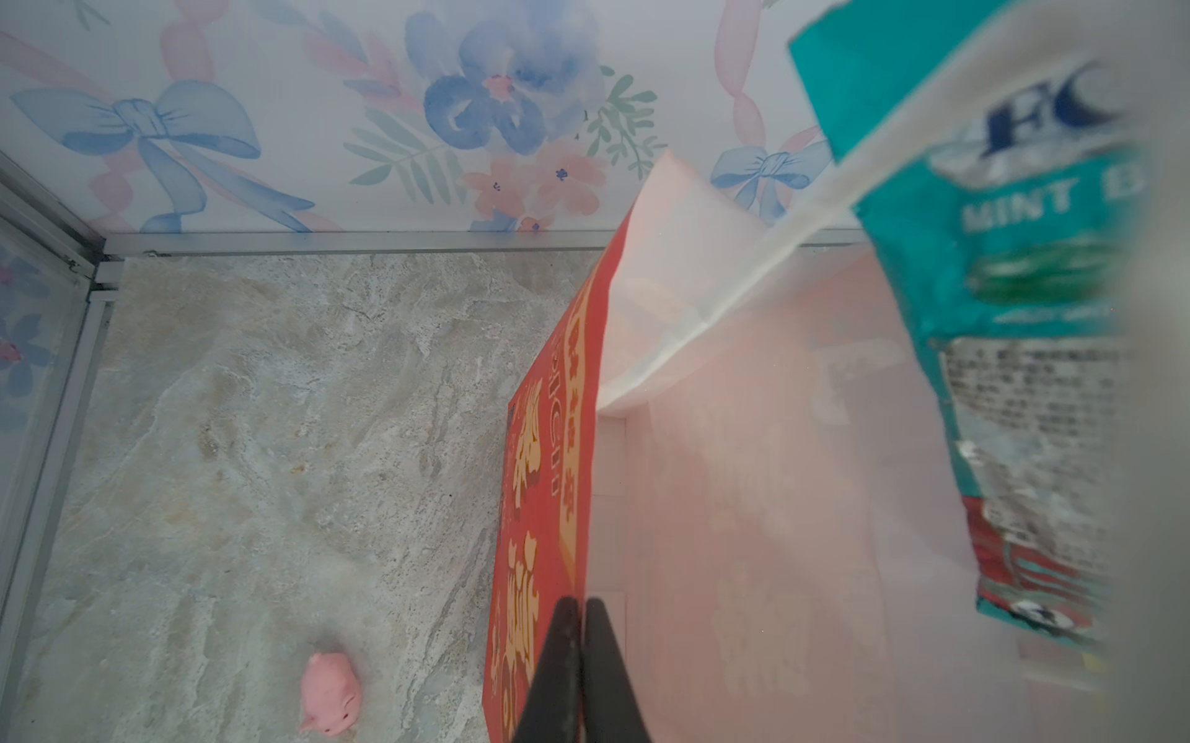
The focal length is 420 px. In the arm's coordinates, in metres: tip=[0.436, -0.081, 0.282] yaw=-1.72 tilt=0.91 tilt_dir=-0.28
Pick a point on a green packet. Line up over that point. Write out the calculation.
Green packet: pixel (998, 225)
Where the gripper would land: (526, 596)
Gap right in the image ≈ 0.053 m
Gap up in the image ≈ 0.053 m
Image right, in the arm's axes = (cos(yaw), sin(yaw)) = (cos(-1.72), sin(-1.72)) = (-0.149, -0.989)
Image up, in the arm's axes = (-sin(yaw), cos(yaw)) = (0.989, -0.149)
Move = gap right * image right + gap up * image up = 0.053 * (-0.149, -0.989) + 0.053 * (0.989, -0.149) = (0.045, -0.060) m
New position = tip + move = (0.436, -0.081) + (0.045, -0.060) = (0.481, -0.141) m
Distance to move = sqrt(0.045^2 + (-0.060)^2) = 0.075 m
Lined up before the move (within 0.02 m)? 0.075 >= 0.02, so no
